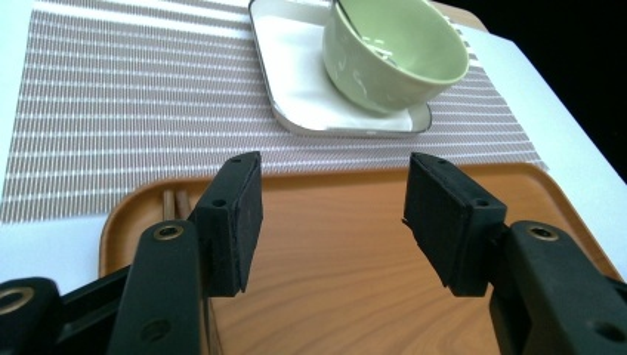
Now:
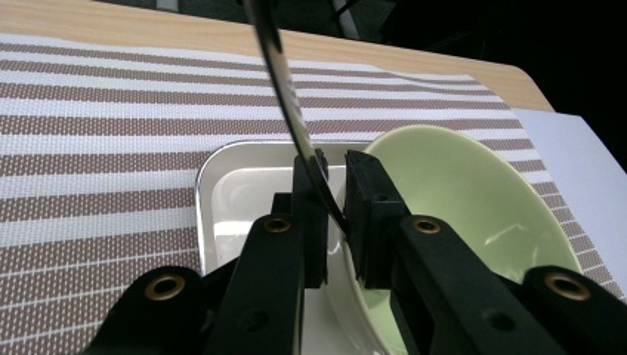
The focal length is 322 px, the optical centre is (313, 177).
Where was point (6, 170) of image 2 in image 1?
out of view
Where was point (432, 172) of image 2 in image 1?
[388, 16]
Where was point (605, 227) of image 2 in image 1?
[520, 100]
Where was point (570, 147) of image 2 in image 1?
[500, 55]
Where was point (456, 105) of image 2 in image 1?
hidden
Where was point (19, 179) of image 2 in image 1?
[150, 0]
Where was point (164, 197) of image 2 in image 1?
[228, 23]
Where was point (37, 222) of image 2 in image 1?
[163, 20]
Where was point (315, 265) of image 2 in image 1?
on the gripper
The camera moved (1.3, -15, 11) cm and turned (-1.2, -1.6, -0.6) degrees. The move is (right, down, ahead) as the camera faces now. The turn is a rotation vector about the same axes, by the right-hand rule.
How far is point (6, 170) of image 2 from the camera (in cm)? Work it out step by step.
In image 1: out of view, so can't triangulate
Depth by eye ≈ 14.6 cm
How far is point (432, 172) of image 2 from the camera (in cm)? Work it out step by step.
In image 1: (388, 16)
Lens distortion: small
Corrected for the turn = (388, 16) rotated by (1.2, 1.6, 0.6) degrees = (400, 7)
Disparity in y = 7 − 172 = -165 px
Pixels from centre = 7 − 177 = -170 px
Depth = (focal length × move down − pixels from centre × move ahead) / disparity = (322 × (-15) − (-170) × 11) / (-165) = (-4830 − (-1870)) / (-165) = -2960 / (-165) = 17.9 cm
